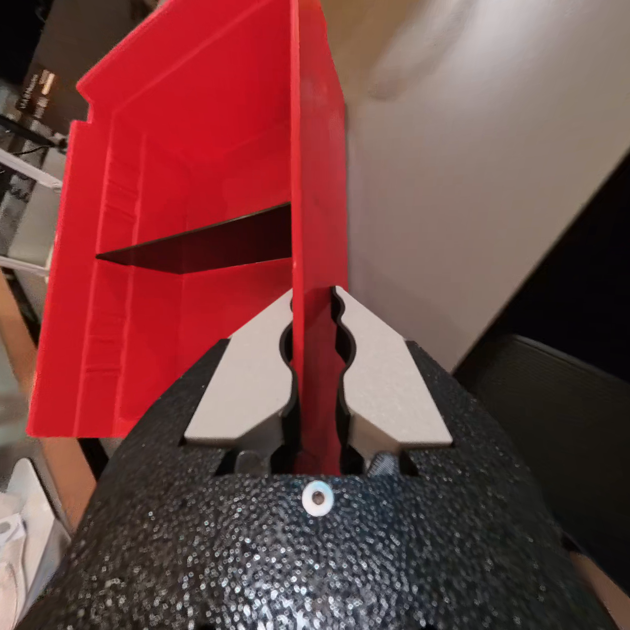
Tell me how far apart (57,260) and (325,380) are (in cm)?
21.6

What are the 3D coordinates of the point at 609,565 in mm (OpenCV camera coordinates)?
(160, 136, 143)

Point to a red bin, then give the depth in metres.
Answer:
[204, 153], 0.270 metres

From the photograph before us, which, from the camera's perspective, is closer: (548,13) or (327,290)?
(327,290)

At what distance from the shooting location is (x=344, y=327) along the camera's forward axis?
0.333ft

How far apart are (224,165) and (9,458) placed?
0.430m

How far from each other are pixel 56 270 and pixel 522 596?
10.93 inches

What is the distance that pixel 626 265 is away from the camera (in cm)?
15.0

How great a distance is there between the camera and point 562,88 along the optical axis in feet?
0.512

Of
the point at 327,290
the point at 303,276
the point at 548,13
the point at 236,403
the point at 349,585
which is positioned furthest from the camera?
the point at 548,13

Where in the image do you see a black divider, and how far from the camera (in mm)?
(221, 242), 186 mm

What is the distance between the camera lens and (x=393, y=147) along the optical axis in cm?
19.9

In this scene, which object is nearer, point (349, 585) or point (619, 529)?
point (349, 585)

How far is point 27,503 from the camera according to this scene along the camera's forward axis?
0.279m

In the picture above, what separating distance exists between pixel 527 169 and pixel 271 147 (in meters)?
0.198

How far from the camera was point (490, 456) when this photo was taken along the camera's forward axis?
0.060 meters

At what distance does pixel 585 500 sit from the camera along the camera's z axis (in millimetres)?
148

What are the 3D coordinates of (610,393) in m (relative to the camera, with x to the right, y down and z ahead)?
(0.166, 0.044, 0.148)

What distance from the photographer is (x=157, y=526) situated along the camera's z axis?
1.80 inches
